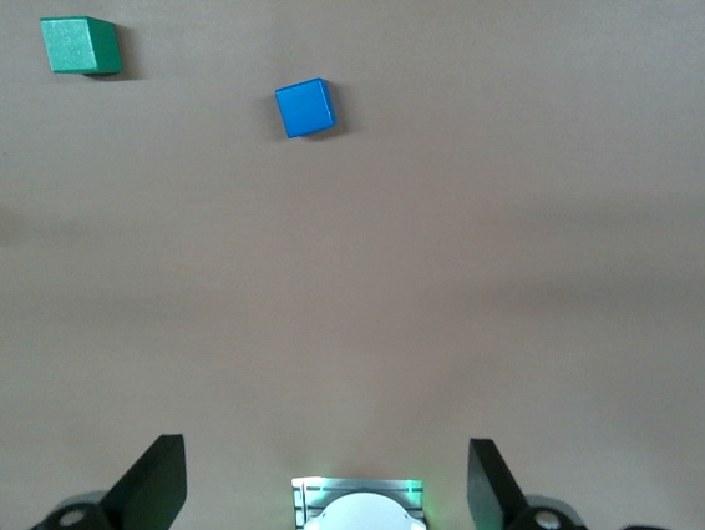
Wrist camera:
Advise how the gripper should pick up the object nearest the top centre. Turn the gripper to line up with two opposite flat sides, then close gently.
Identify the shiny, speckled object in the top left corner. a green block
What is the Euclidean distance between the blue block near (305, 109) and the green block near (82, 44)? 8.9 inches
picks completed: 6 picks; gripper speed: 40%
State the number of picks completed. 6 picks
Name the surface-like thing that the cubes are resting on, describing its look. a plain greyish-beige surface
